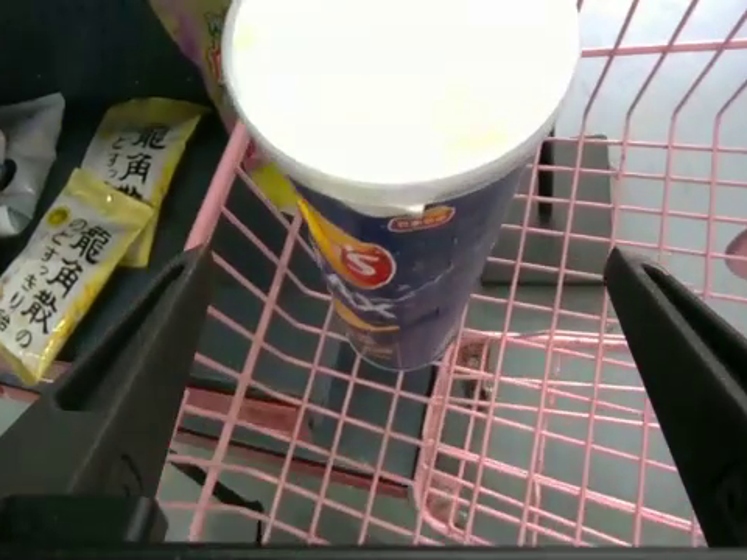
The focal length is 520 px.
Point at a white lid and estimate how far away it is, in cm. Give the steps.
Location: (396, 92)
Edges: (237, 107), (557, 107)
Size in the image = 557 - 237 = 320 px
Real size ≈ 6.1 cm
Depth = focal length · real size / size in the image = 520 · 6.1 / 320 = 9.9 cm
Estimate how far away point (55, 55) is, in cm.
53.6
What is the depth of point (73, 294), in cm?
47.2
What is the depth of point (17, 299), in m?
0.493
